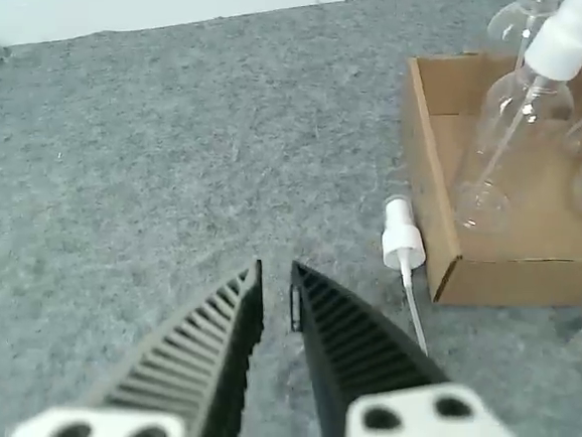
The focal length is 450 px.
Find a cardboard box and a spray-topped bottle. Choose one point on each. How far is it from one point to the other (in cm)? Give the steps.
Cardboard box: pixel (525, 271), depth ≈ 21.4 cm
Spray-topped bottle: pixel (527, 110), depth ≈ 21.0 cm
Difference in the image plane ≈ 7.5 cm
Depth difference = 21.4 − 21.0 = 0.4 cm
Straight-line distance = √(difference in the image plane² + depth difference²) = √(7.5² + 0.4²) = 7.5 cm
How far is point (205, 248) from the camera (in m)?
0.28
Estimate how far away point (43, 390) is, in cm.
23.1
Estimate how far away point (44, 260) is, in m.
0.28
